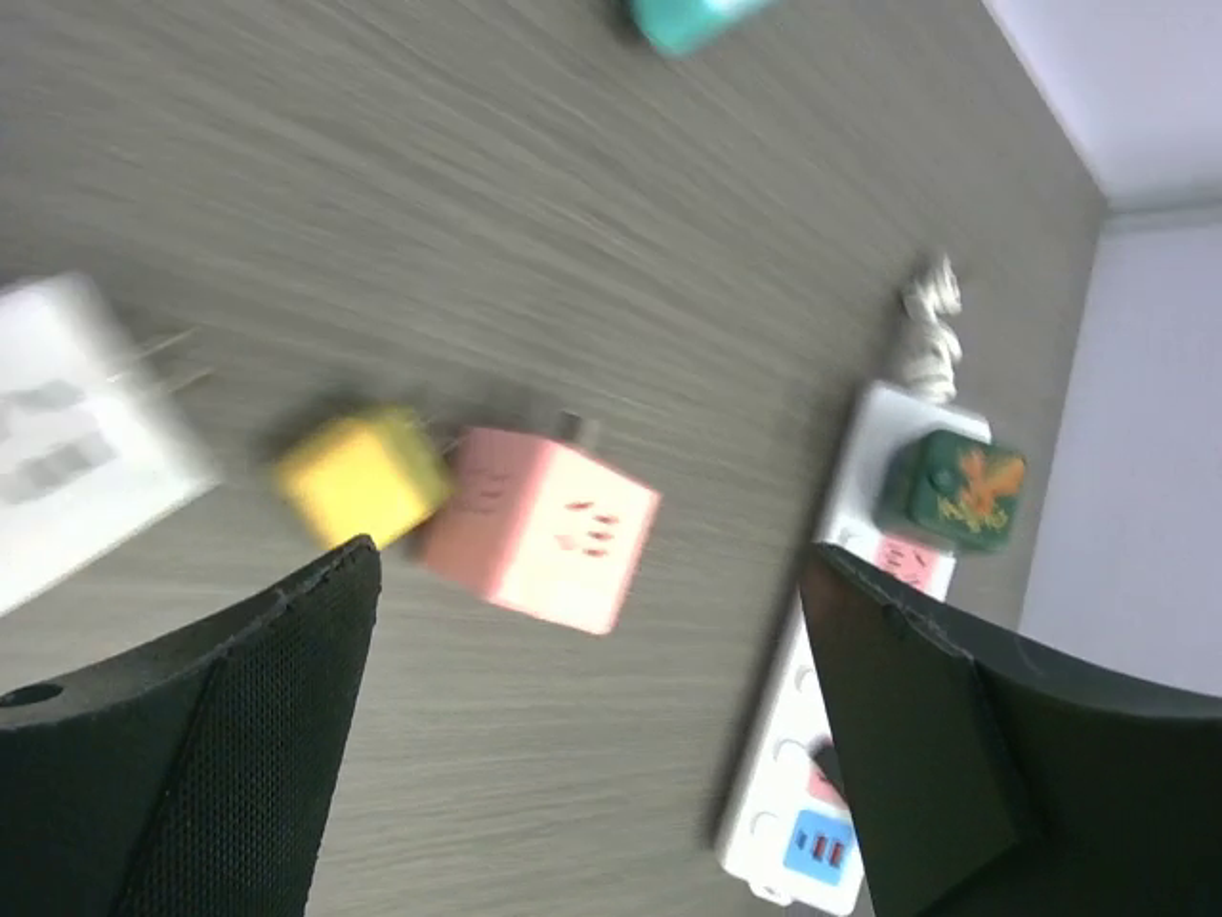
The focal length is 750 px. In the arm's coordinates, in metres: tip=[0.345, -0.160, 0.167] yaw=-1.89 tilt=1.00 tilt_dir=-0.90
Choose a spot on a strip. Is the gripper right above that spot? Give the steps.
Strip: pixel (791, 719)
Where the gripper would land: (346, 491)
Error right in the picture ~ 0.252 m
Error up in the picture ~ -0.153 m
Picture right, in the arm's axes = (cos(yaw), sin(yaw)) = (cos(-1.89), sin(-1.89)) = (-0.314, -0.949)
Picture up, in the arm's axes = (-sin(yaw), cos(yaw)) = (0.949, -0.314)
Move = error right * picture right + error up * picture up = 0.252 * (-0.314, -0.949) + (-0.153) * (0.949, -0.314) = (-0.224, -0.191) m
Goal = tip + move = (0.345, -0.160) + (-0.224, -0.191) = (0.121, -0.351) m
Distance to move = sqrt((-0.224)**2 + (-0.191)**2) = 0.294 m
Lined up (within 0.02 m)? 0.294 >= 0.02, so no
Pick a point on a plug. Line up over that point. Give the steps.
Plug: pixel (961, 486)
Where the gripper would land: (346, 491)
Error right in the picture ~ 0.303 m
Error up in the picture ~ -0.017 m
Picture right, in the arm's axes = (cos(yaw), sin(yaw)) = (cos(-1.89), sin(-1.89)) = (-0.314, -0.949)
Picture up, in the arm's axes = (-sin(yaw), cos(yaw)) = (0.949, -0.314)
Move = error right * picture right + error up * picture up = 0.303 * (-0.314, -0.949) + (-0.017) * (0.949, -0.314) = (-0.111, -0.282) m
Goal = tip + move = (0.345, -0.160) + (-0.111, -0.282) = (0.234, -0.442) m
Distance to move = sqrt((-0.111)**2 + (-0.282)**2) = 0.303 m
Lined up to begin with (within 0.02 m)? 0.303 >= 0.02, so no
